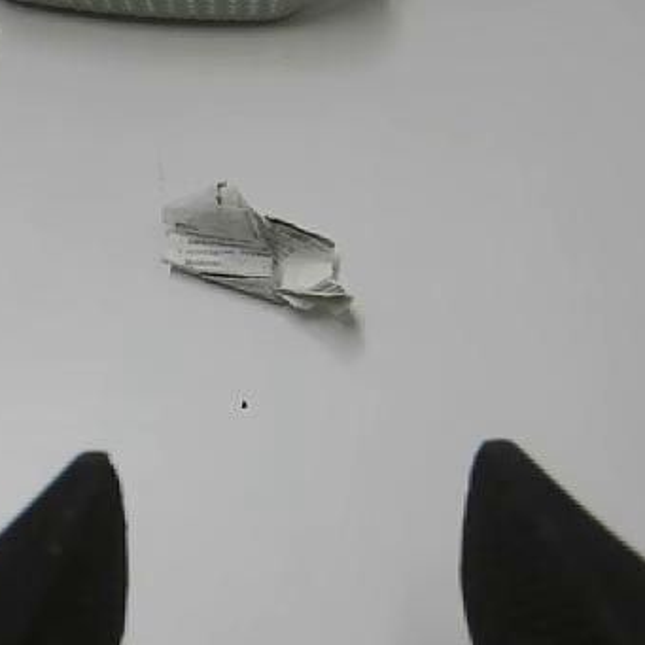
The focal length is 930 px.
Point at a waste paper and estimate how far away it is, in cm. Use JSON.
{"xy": [254, 252], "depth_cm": 38.6}
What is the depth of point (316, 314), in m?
0.385
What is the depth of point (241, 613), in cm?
32.1
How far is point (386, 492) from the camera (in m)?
0.345
